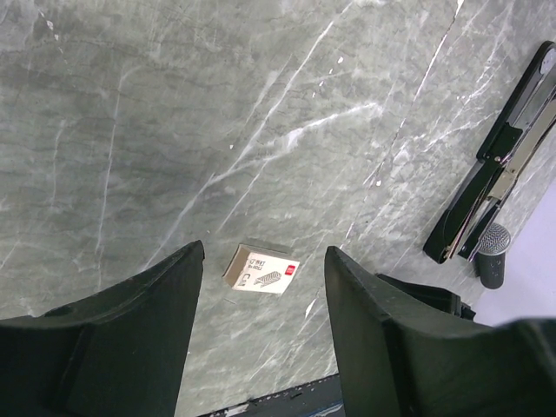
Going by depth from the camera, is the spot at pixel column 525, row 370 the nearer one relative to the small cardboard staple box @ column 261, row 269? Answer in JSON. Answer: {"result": true}
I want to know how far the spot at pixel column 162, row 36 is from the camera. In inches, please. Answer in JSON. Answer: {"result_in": 6.2}
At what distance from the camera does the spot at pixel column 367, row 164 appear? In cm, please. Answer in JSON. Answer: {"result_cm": 29.2}
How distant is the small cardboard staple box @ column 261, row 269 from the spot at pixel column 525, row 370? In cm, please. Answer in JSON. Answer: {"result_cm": 21.7}
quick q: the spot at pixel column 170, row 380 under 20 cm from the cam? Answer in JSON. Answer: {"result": true}
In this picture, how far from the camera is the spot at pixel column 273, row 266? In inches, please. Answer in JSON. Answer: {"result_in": 9.9}
